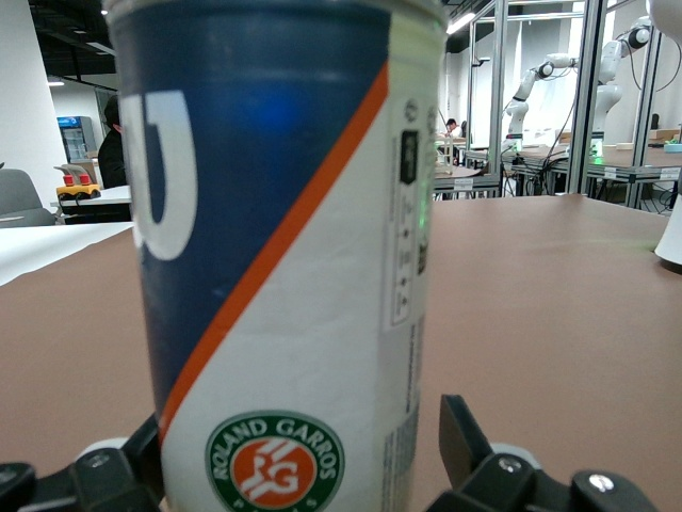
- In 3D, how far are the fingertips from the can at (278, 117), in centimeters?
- My estimate: 12.6 centimeters.
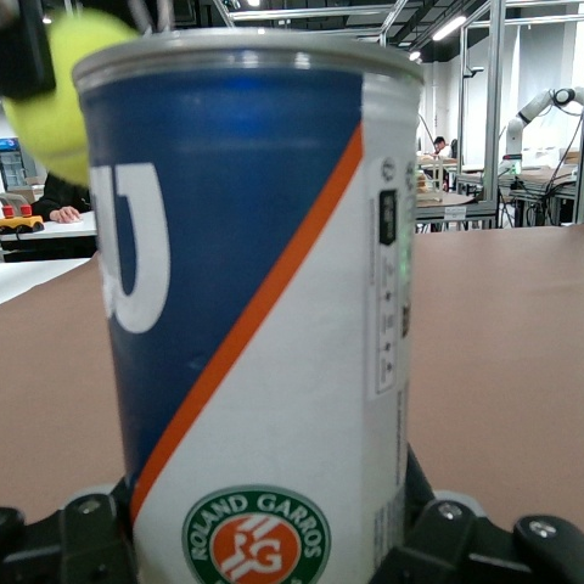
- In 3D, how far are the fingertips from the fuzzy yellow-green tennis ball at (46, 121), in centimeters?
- My estimate: 16.5 centimeters.
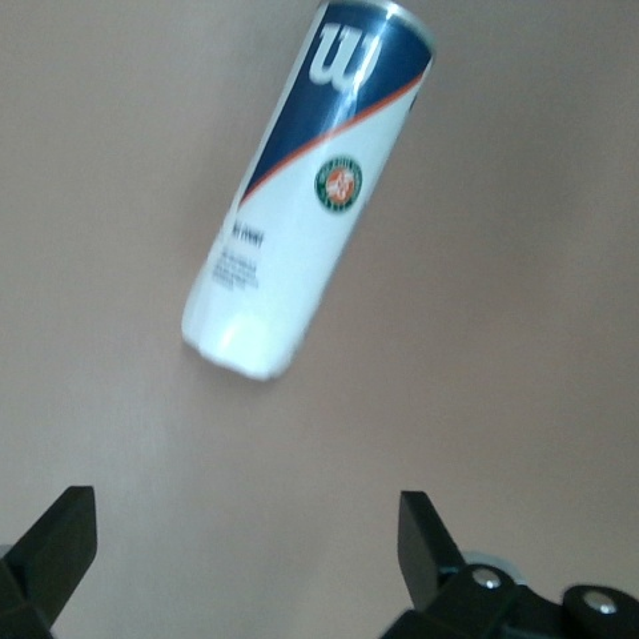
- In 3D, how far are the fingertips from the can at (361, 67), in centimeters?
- My estimate: 22.8 centimeters.
